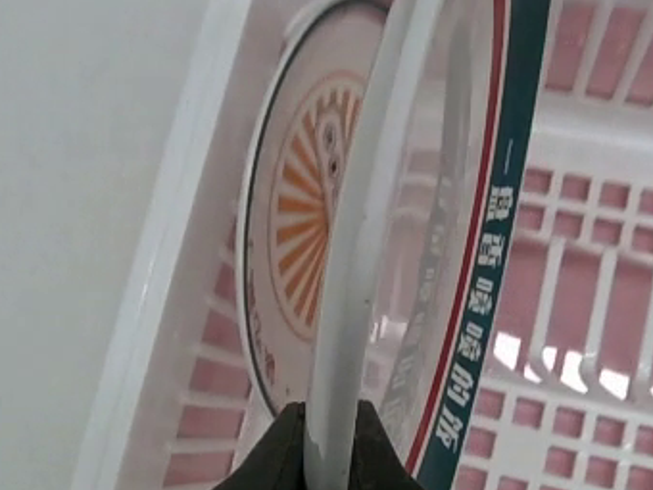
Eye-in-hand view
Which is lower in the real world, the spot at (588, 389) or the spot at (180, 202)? spot at (588, 389)
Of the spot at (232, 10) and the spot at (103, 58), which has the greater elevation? spot at (232, 10)
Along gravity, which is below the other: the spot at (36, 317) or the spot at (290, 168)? spot at (36, 317)
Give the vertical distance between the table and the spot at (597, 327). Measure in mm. 18
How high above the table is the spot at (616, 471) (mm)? 19
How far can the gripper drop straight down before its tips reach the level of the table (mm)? 257
